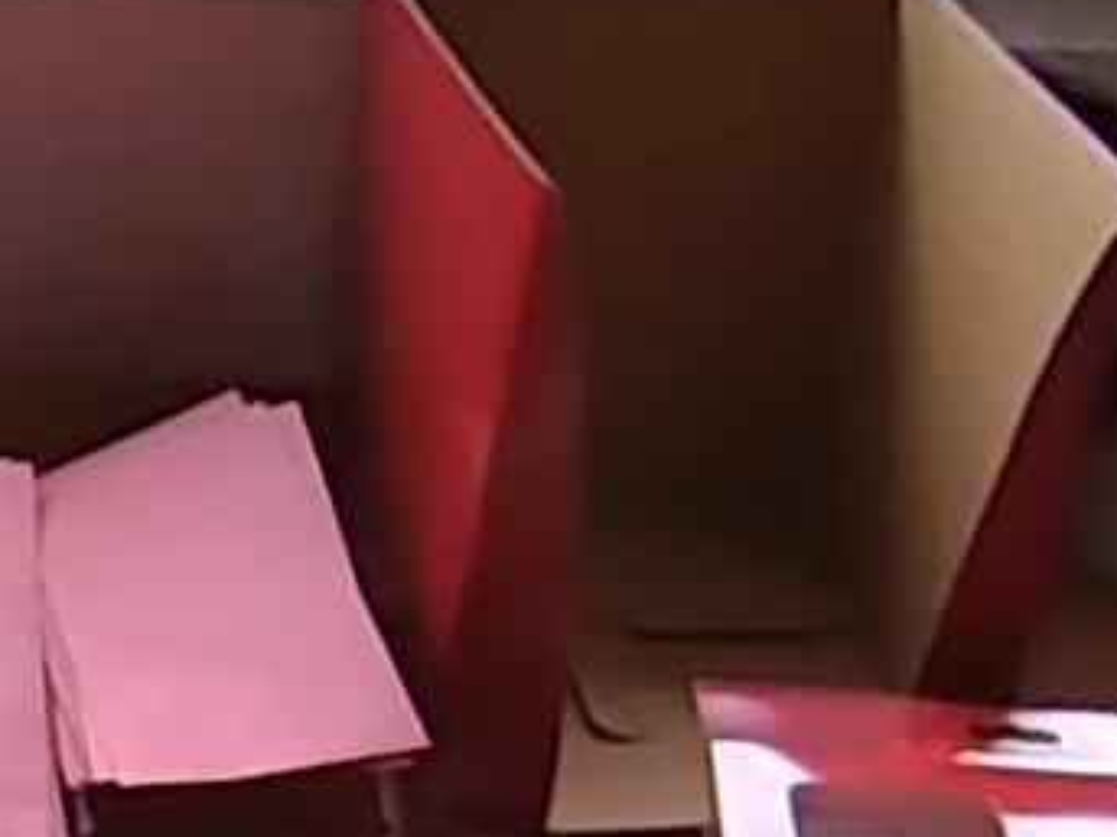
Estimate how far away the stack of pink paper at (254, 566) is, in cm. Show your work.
Edge pixels: (232, 391), (232, 784)
Real span ≈ 12.5 cm
Apparent span = 784 - 391 = 393 px
Focal length ≈ 2160 px
Distance = focal length × real span / apparent span = 2160 × 12.5 / 393 = 68.7 cm
